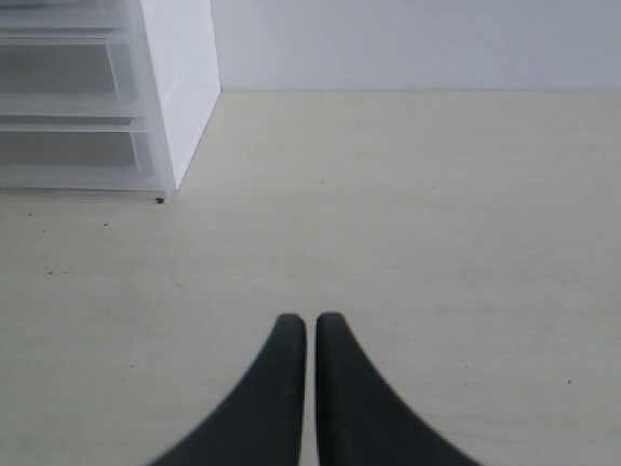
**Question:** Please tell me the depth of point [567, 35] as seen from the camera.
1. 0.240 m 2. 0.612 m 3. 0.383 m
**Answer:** 2

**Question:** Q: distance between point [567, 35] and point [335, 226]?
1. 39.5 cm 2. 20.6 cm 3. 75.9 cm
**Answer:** 1

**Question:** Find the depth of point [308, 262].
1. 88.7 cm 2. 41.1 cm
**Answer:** 2

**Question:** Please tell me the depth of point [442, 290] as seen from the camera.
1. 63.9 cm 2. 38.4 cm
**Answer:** 2

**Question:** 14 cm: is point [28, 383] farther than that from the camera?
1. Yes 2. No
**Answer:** 1

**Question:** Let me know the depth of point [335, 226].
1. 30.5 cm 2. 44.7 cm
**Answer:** 2

